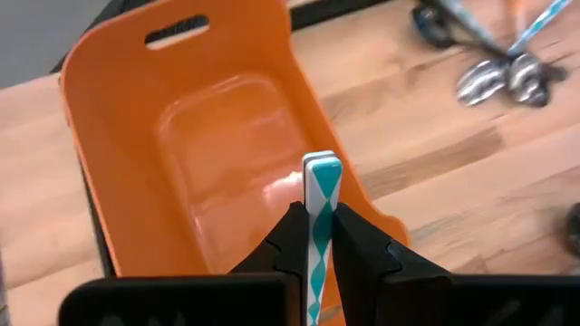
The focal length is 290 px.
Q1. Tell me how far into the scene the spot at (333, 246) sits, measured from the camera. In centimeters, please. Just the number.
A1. 9.9

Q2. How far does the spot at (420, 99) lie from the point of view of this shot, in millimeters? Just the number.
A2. 347

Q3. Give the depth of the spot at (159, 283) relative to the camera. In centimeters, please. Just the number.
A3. 3.5

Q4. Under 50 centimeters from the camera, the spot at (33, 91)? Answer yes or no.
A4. yes

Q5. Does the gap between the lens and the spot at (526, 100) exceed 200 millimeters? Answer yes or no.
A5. yes

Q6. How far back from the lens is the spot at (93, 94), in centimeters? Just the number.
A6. 24.9

